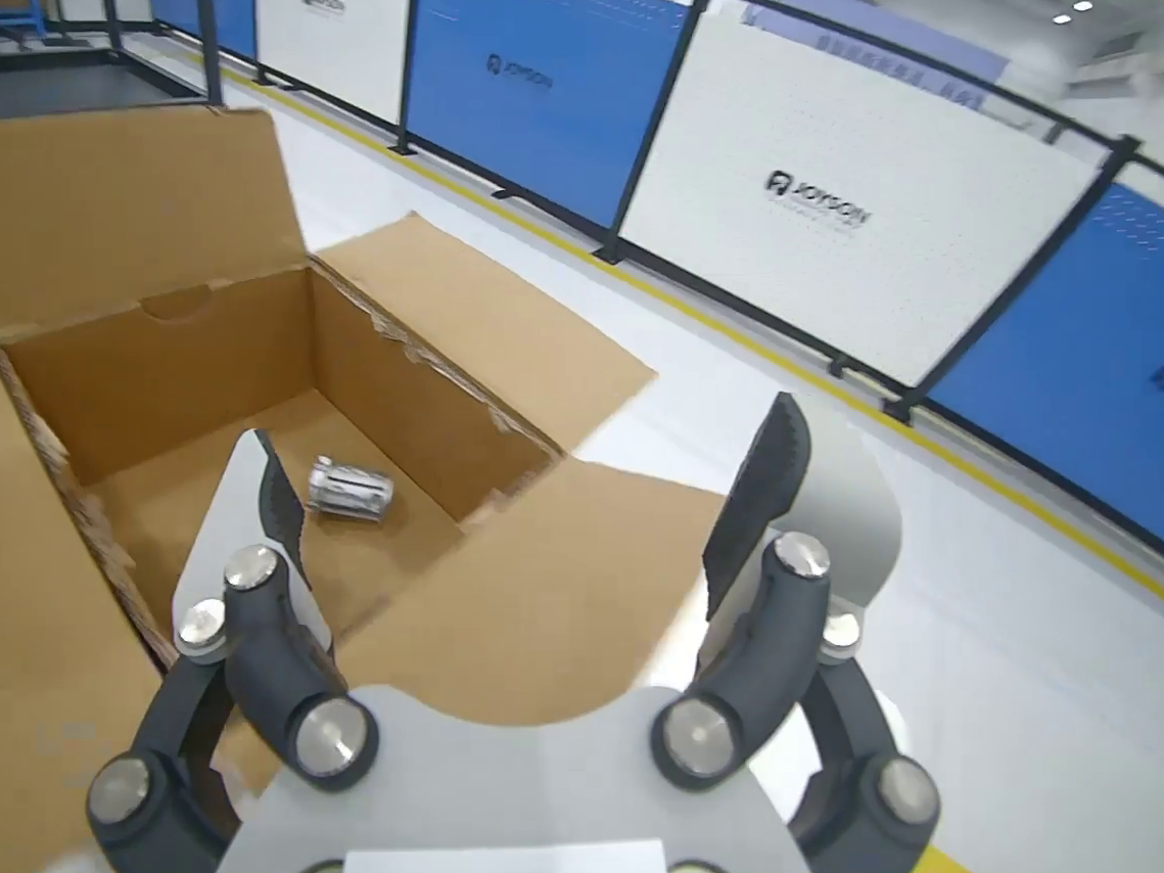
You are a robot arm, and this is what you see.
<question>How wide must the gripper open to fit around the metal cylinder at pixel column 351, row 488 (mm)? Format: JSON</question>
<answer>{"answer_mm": 41}</answer>
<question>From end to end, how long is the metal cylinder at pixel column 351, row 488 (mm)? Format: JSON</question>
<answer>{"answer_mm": 68}</answer>
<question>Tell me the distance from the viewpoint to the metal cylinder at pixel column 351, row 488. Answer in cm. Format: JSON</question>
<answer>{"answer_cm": 39.9}</answer>
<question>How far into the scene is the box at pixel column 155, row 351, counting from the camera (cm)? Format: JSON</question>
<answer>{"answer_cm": 37.9}</answer>
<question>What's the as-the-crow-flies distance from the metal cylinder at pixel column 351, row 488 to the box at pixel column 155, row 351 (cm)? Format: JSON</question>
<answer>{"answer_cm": 18.6}</answer>
